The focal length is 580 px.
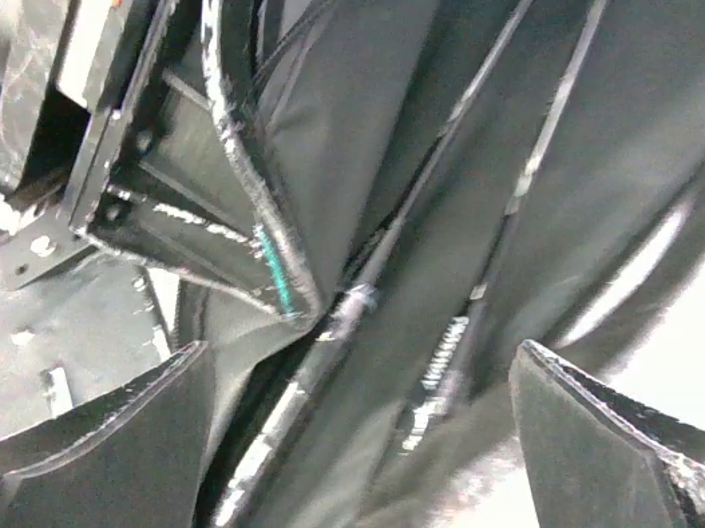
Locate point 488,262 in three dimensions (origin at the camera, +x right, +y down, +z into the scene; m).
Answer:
(0.062, 0.000, 0.260)

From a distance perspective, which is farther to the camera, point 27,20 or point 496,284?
point 496,284

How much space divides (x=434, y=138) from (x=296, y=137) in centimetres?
10.3

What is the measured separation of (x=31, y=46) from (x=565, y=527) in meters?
0.15

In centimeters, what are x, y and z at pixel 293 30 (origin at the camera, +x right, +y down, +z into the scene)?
(-1.7, -6.8, 17.2)

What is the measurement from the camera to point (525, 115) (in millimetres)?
274

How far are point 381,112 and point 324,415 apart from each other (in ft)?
0.42

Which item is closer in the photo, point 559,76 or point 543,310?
point 543,310

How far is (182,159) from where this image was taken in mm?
173

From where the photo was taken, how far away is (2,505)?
0.202ft

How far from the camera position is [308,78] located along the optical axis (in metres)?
0.18

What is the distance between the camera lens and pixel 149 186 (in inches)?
6.91

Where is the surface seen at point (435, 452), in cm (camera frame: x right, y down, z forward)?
(3.6, 8.2, 24.5)

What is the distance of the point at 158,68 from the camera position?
14.7 centimetres

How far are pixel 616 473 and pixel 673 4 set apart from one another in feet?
0.90

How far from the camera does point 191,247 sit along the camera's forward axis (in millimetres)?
191

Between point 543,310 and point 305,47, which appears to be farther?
point 543,310

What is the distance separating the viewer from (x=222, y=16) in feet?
0.44

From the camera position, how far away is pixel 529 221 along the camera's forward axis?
0.864 ft

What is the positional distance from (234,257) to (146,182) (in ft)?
0.12

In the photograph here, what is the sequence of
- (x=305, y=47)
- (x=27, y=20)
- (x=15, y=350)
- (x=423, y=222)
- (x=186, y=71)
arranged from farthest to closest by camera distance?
(x=15, y=350) > (x=423, y=222) > (x=305, y=47) > (x=186, y=71) > (x=27, y=20)

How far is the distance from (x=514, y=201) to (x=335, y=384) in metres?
0.12

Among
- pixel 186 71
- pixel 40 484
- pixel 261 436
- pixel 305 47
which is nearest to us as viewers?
pixel 40 484
